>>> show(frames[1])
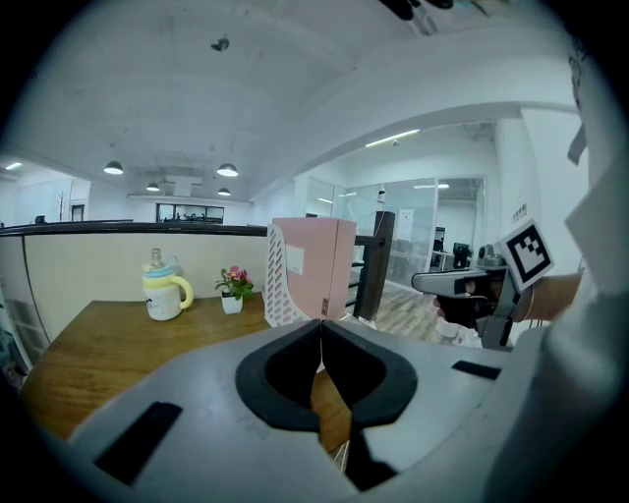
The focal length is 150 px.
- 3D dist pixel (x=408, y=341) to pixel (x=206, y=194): 20 ft
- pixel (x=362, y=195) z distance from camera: 12 ft
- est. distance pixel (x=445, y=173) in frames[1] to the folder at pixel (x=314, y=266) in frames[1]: 11 ft
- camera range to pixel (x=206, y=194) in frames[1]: 14 ft
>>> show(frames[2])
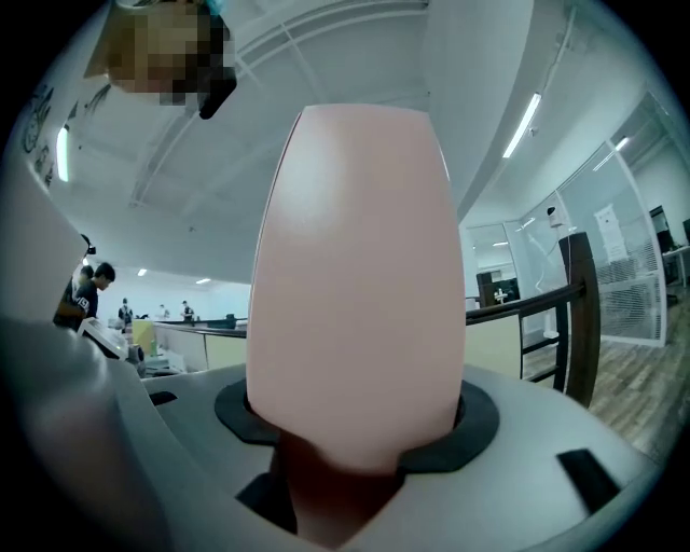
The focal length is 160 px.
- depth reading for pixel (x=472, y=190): 5 ft
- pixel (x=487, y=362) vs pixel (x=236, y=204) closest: pixel (x=487, y=362)
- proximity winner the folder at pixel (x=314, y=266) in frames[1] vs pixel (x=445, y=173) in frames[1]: the folder at pixel (x=314, y=266) in frames[1]
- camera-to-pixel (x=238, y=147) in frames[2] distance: 6 ft
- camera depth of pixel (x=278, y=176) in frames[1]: 10 ft
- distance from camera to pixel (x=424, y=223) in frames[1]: 8 ft
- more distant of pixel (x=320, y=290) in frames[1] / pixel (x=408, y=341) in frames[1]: pixel (x=320, y=290) in frames[1]
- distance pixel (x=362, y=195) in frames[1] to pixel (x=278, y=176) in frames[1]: 7 ft
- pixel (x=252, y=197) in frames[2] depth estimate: 9 ft
